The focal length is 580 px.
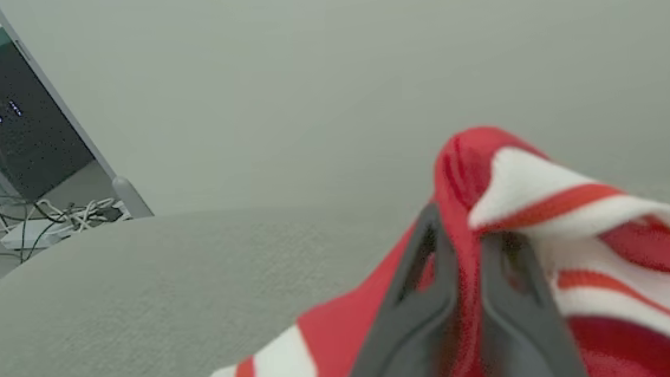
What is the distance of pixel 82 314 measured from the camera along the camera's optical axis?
43.0cm

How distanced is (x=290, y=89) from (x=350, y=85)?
3.70 inches

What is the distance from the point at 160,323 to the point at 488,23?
1.317ft

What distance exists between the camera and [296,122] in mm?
798

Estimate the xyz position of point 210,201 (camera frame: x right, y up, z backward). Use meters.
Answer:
(-0.196, -0.020, -1.021)

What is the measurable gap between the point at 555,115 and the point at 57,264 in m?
0.482

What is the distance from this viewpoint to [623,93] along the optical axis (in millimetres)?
524

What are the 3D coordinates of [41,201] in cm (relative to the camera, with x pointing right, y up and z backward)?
(-78.8, -3.5, -180.8)

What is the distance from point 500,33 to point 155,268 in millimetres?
376

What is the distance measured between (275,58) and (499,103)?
11.44 inches

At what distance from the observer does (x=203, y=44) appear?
2.627 feet

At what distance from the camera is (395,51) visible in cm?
64.4

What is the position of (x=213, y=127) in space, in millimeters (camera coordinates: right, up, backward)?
(-169, 90, -897)

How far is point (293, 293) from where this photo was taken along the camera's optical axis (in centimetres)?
33.5

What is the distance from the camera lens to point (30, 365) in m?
0.393

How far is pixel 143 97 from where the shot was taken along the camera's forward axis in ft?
3.080

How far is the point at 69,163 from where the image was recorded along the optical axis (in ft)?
6.185
